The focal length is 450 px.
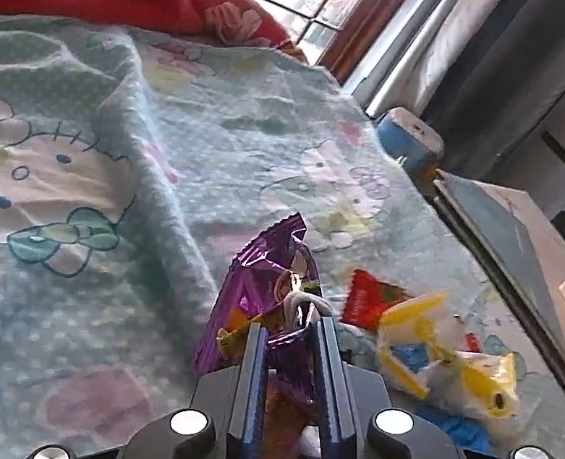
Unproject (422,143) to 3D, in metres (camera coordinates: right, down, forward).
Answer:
(0.573, -0.353, 1.742)

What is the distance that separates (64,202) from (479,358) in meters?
0.226

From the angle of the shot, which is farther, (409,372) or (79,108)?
(79,108)

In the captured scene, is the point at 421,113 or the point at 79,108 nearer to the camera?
the point at 79,108

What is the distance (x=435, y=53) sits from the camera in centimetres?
175.9

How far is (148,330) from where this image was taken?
0.526ft

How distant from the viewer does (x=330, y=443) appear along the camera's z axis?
0.244ft

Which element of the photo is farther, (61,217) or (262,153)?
(262,153)

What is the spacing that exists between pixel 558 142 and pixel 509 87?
18.21 inches

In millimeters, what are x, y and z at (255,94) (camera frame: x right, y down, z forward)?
(-21, -106, 338)

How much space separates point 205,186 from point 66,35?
0.472 ft

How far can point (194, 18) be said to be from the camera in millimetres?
350

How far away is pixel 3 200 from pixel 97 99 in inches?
3.59

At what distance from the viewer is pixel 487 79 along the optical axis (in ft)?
6.768

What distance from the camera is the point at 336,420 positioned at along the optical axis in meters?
0.081

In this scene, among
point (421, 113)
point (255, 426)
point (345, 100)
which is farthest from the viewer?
point (421, 113)

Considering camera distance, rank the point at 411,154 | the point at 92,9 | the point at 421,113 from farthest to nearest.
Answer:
the point at 421,113, the point at 411,154, the point at 92,9

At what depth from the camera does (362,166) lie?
0.355 metres

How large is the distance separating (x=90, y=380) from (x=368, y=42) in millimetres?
2060

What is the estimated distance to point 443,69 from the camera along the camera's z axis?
177.2 centimetres

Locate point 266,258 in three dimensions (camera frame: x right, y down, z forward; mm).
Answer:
(-6, 10, 157)

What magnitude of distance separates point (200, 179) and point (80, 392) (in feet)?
0.455

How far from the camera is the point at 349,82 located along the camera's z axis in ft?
6.662
